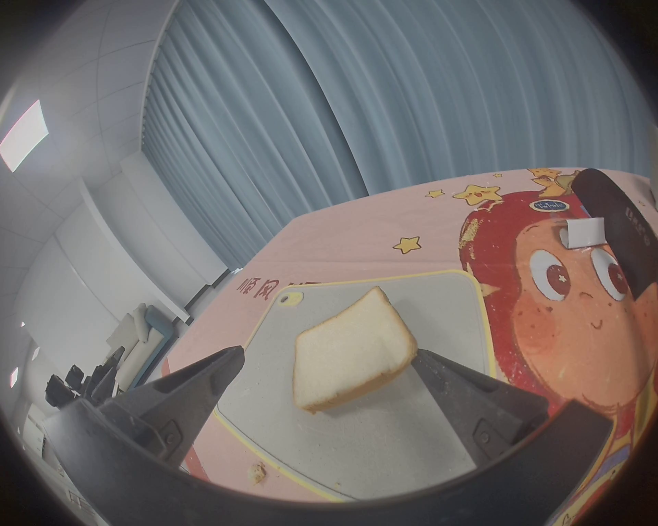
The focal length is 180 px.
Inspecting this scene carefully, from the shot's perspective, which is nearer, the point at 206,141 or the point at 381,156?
the point at 381,156

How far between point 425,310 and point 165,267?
366.0cm

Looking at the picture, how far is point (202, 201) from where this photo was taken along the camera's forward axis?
188.6 centimetres

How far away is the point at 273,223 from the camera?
1.528 meters

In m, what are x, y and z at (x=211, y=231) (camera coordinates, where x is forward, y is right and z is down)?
(2.337, -1.733, -0.468)

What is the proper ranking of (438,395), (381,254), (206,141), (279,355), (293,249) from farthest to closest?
1. (206,141)
2. (293,249)
3. (381,254)
4. (279,355)
5. (438,395)

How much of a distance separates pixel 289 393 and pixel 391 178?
3.127 ft

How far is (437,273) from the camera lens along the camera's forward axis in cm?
16.1

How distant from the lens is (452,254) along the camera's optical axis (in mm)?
171

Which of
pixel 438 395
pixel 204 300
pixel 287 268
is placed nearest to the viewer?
pixel 438 395

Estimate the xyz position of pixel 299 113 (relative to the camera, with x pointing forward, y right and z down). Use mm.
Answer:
(754, -153, -780)

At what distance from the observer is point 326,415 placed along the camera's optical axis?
0.108 metres

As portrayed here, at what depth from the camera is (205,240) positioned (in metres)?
2.775

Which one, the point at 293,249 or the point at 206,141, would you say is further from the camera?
the point at 206,141

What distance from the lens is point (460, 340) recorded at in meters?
0.105

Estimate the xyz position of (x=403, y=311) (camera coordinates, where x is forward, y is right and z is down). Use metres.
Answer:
(0.150, 0.067, 0.043)

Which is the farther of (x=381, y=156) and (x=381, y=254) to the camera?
(x=381, y=156)

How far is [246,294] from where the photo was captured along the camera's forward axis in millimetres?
331

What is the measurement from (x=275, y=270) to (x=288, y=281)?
2.81 inches

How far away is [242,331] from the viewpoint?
9.58 inches

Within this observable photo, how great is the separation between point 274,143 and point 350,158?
1.681ft

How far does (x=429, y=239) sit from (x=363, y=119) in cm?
79.5

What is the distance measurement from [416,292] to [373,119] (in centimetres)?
86.3
